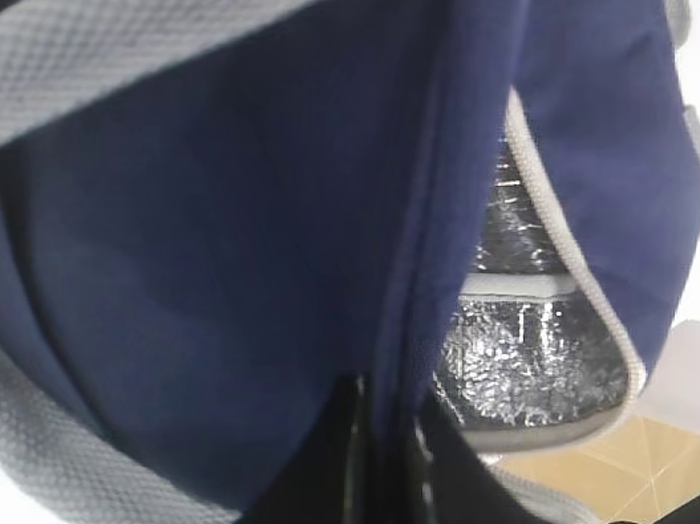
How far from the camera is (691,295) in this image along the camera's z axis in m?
0.471

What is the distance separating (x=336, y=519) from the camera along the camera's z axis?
0.244 feet

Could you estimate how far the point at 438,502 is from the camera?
7.8 cm

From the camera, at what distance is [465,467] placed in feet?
0.282

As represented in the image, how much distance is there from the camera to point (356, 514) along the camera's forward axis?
0.078 metres

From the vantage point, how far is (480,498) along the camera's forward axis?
0.079 metres

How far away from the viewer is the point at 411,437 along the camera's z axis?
0.310 feet

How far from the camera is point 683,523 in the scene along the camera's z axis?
549 mm
